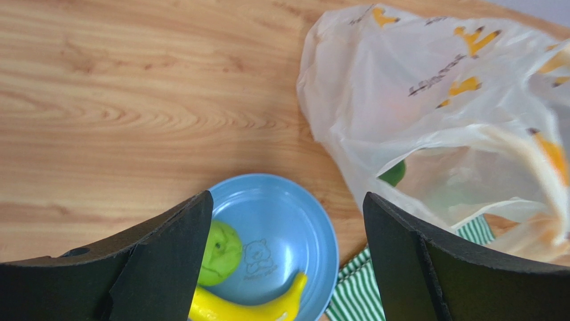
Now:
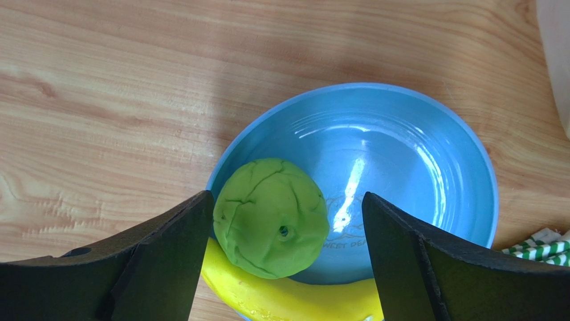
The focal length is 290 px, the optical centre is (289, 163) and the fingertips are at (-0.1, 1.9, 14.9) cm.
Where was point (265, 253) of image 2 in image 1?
[209, 259]
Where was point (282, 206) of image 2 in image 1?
[214, 231]
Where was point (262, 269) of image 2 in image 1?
[209, 269]
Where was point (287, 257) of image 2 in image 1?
[221, 259]
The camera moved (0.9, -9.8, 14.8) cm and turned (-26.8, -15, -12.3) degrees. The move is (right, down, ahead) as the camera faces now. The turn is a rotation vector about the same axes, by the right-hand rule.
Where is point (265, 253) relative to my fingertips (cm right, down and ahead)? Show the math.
Same point in image 1: (209, 259)
Lens distortion: small
Without the rotation = (209, 259) rotated by (26.8, 15, 12.3) degrees = (286, 109)
Disparity in y = 109 - 253 = -144 px
Pixels from centre = 109 - 163 = -54 px
Depth = (focal length * move down - pixels from centre * move ahead) / disparity = (290 * (-9.8) - (-54) * 14.8) / (-144) = (-2842 - (-799.2)) / (-144) = -2042.8 / (-144) = 14.2 cm
Right of the camera = (x - centre x) * depth / focal length = (265 - 289) * 14.2 / 290 = -1.2 cm
Down from the camera = (y - centre y) * depth / focal length = (253 - 163) * 14.2 / 290 = 4.4 cm
From the fingertips = (right, down, depth) - fingertips = (-1.2, 4.4, 14.2) - (-0.1, 1.9, 14.9) = (-1.1, 2.5, -0.7) cm
If I closed now, would that point be between the fingertips? maybe
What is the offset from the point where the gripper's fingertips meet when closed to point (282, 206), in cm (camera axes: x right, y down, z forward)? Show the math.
Same point in image 1: (214, 231)
Lens distortion: small
Without the rotation = (214, 231) rotated by (26.8, 15, 12.3) degrees = (294, 84)
Disparity in y = 84 - 206 = -122 px
Pixels from centre = 84 - 163 = -79 px
Depth = (focal length * move down - pixels from centre * move ahead) / disparity = (290 * (-9.8) - (-79) * 14.8) / (-122) = (-2842 - (-1169.2)) / (-122) = -1672.8 / (-122) = 13.7 cm
Right of the camera = (x - centre x) * depth / focal length = (282 - 289) * 13.7 / 290 = -0.3 cm
Down from the camera = (y - centre y) * depth / focal length = (206 - 163) * 13.7 / 290 = 2.0 cm
From the fingertips = (right, down, depth) - fingertips = (-0.3, 2.0, 13.7) - (-0.1, 1.9, 14.9) = (-0.2, 0.1, -1.2) cm
If I closed now, would that point be between the fingertips? yes
